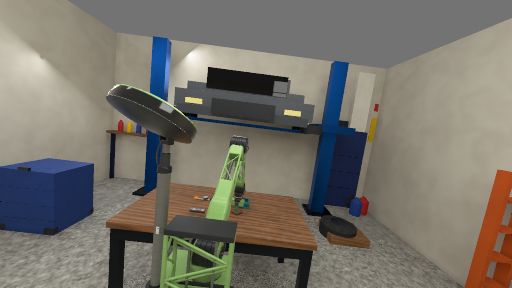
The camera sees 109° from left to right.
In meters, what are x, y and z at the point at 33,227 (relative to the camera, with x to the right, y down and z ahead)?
(-2.684, 1.007, 2.235)

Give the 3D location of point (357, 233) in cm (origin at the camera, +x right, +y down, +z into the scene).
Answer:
(161.8, 142.7, 295.3)

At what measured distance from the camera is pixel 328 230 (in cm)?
289.4

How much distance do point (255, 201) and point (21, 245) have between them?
263.4cm

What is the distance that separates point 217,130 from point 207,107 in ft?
4.397

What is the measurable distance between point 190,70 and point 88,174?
2679 mm

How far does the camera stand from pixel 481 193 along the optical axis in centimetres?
219.2

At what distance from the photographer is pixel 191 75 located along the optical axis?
4090 mm

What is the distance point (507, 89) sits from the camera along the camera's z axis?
207.6 cm

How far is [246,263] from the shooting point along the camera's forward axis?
2.196m

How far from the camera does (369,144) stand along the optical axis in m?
4.299

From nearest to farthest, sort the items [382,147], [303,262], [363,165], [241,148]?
[241,148], [303,262], [382,147], [363,165]

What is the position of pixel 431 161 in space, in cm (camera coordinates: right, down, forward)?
(269.3, 26.9, 284.3)

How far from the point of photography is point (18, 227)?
223.3 cm

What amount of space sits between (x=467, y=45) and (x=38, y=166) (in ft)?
19.231

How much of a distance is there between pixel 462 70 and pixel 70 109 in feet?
20.013

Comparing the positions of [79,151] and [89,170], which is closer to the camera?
[89,170]

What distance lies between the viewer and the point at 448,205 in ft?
8.302

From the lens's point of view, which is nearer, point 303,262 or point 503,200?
point 303,262

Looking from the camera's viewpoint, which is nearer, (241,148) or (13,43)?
(241,148)

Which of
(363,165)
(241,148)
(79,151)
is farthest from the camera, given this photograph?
(363,165)

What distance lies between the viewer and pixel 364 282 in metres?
2.134

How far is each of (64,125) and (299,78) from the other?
4460 mm
